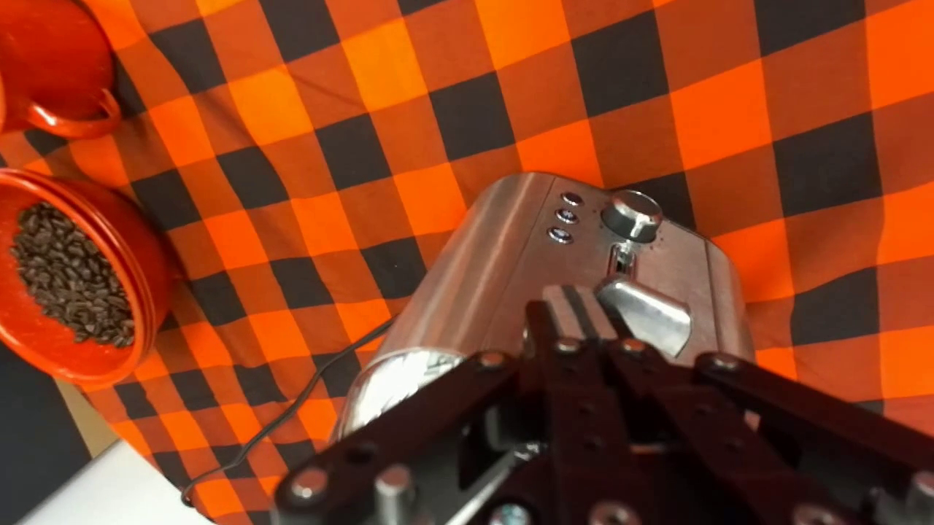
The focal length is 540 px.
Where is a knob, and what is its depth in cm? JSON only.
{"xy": [630, 216], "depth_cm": 24.4}
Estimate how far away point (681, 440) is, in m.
0.09
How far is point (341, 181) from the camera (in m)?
0.35
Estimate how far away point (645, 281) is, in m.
0.22
